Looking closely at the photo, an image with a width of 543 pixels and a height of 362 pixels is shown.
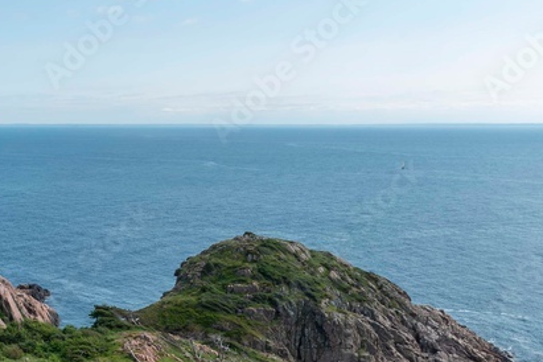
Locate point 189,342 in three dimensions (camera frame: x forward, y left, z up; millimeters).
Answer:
(64761, 8533, -16907)

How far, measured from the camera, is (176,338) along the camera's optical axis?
64.7 m

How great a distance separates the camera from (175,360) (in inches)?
2348

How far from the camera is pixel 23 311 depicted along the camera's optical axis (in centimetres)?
7359

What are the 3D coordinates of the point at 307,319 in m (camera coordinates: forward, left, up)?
(76.27, -4.10, -16.70)

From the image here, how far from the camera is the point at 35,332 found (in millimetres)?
56271

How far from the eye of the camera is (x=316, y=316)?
76129 millimetres

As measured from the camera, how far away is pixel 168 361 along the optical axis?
192ft

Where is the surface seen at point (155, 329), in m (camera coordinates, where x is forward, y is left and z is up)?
(67.87, 12.71, -16.31)

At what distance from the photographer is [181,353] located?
61.5 m

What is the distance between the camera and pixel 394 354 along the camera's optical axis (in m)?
75.4

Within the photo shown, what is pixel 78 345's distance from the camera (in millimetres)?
54955
